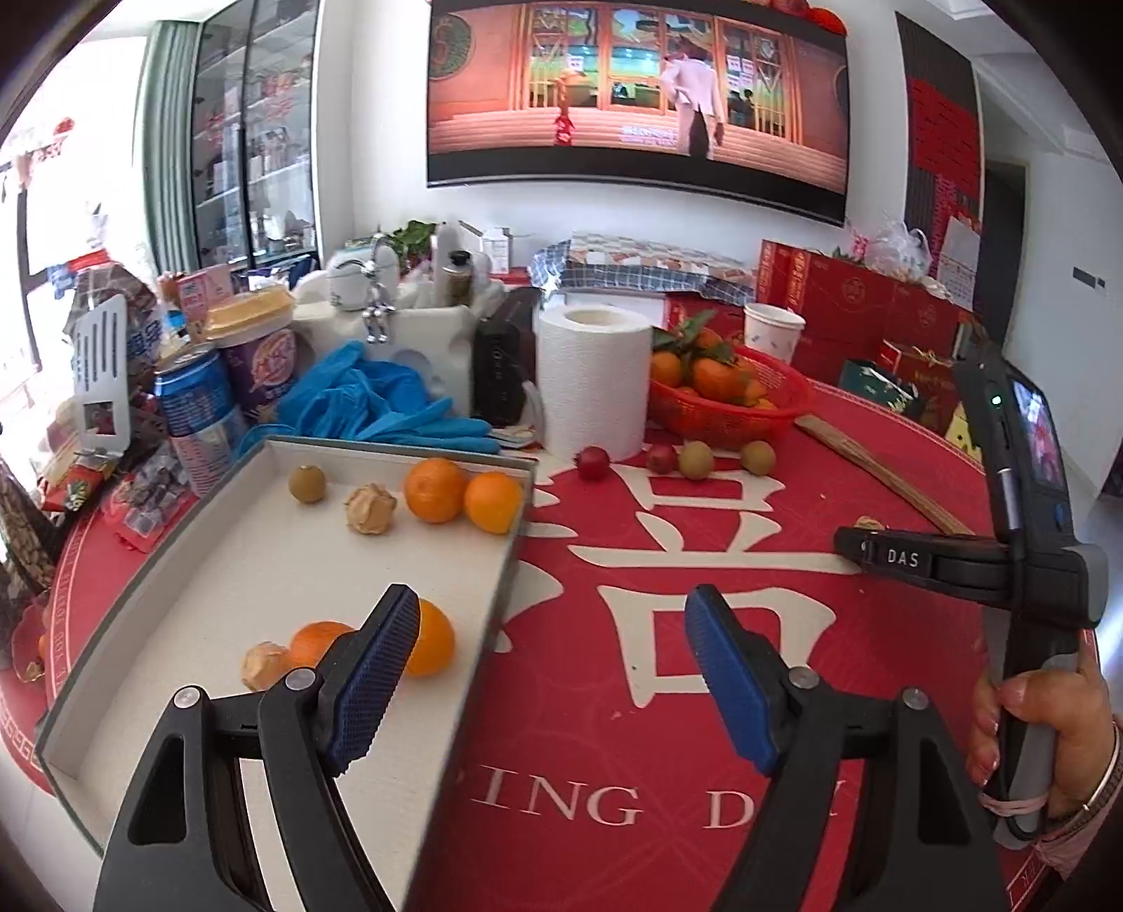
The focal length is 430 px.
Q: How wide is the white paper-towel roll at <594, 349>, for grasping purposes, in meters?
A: Probably around 0.074 m.
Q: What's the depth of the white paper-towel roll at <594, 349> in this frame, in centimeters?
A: I'd say 25.6 cm.
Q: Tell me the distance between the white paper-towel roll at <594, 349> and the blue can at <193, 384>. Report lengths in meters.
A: It comes to 0.274 m.
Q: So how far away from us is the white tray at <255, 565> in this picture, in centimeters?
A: The white tray at <255, 565> sits about 21.1 cm away.
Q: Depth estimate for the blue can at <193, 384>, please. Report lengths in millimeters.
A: The camera is 213 mm from the blue can at <193, 384>.
